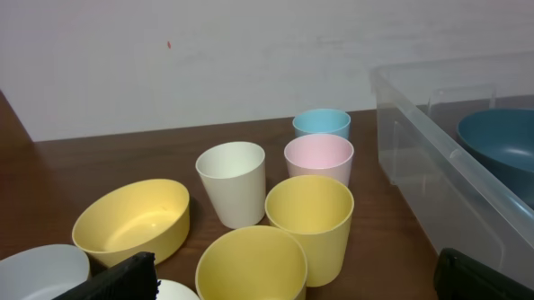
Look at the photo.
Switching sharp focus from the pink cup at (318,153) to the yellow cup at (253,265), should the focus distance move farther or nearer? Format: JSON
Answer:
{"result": "nearer"}
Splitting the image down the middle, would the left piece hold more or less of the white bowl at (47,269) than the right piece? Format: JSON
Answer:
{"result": "more"}
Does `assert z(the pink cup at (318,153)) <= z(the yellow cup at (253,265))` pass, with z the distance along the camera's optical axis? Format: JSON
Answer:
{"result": "no"}
